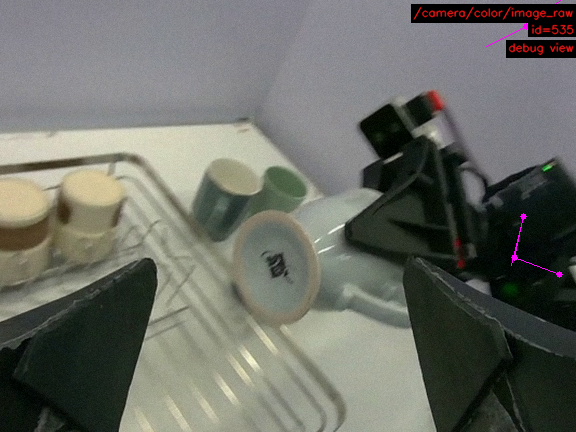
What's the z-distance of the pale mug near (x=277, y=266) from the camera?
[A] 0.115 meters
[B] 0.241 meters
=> B
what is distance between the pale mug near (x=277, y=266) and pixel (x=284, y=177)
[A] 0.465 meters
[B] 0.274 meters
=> A
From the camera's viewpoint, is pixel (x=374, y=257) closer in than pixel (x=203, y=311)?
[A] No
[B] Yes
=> B
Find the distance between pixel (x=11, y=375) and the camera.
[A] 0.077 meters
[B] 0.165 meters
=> A
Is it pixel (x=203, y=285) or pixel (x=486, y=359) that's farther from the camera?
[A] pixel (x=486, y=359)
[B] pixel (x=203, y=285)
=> B
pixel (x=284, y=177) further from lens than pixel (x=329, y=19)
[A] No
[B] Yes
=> A
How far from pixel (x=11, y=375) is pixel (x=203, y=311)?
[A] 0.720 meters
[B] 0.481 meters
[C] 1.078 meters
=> B
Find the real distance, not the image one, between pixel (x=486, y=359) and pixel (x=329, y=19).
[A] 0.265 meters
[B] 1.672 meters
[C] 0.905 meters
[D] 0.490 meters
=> C
